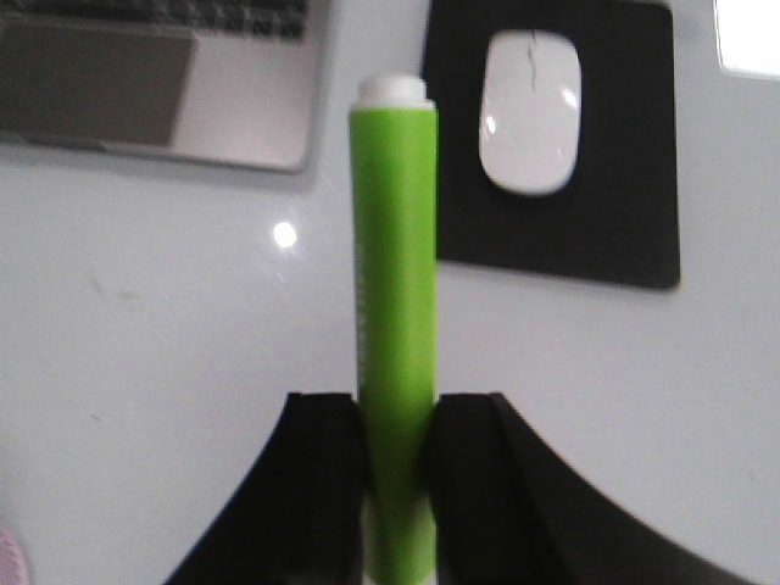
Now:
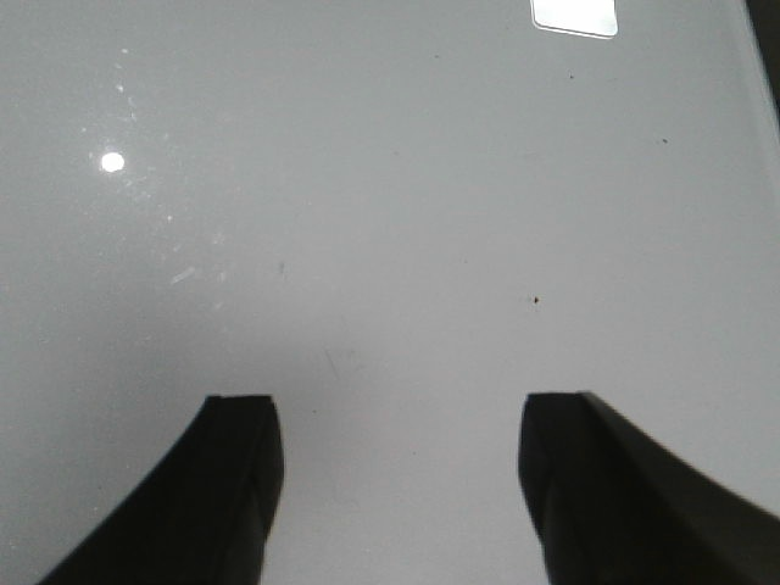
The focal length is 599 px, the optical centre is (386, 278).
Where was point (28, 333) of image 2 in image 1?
out of view
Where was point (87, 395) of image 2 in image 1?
out of view
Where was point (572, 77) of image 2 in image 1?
out of view
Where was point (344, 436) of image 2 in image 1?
out of view
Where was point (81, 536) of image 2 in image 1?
out of view
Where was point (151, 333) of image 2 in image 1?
out of view
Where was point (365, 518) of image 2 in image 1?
out of view
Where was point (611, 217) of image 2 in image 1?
out of view
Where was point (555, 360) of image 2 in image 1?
out of view
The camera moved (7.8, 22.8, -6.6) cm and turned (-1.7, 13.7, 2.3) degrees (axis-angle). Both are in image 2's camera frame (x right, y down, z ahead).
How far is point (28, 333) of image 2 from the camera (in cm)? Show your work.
Same point in image 1: out of view, so can't triangulate
Estimated depth: about 30.0 cm
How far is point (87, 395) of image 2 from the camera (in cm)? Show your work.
Same point in image 1: out of view, so can't triangulate
Estimated depth: about 29.5 cm
